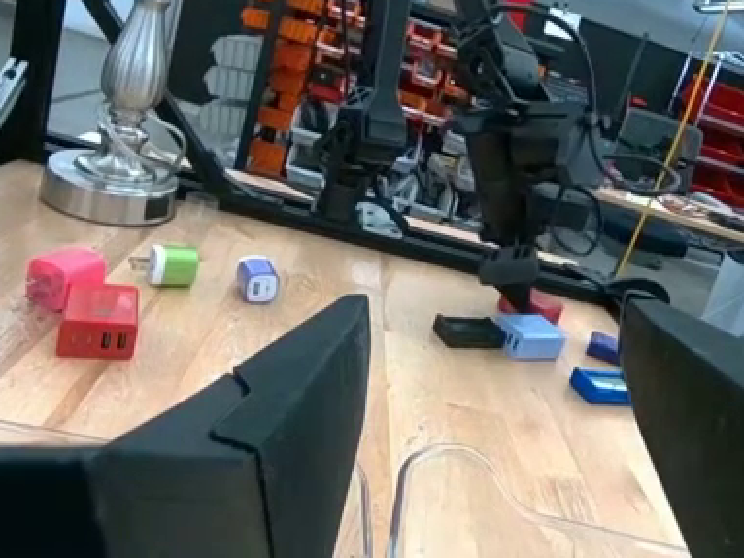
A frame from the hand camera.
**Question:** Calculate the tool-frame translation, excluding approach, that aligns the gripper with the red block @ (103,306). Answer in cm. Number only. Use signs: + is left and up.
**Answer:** [22.0, -14.1]

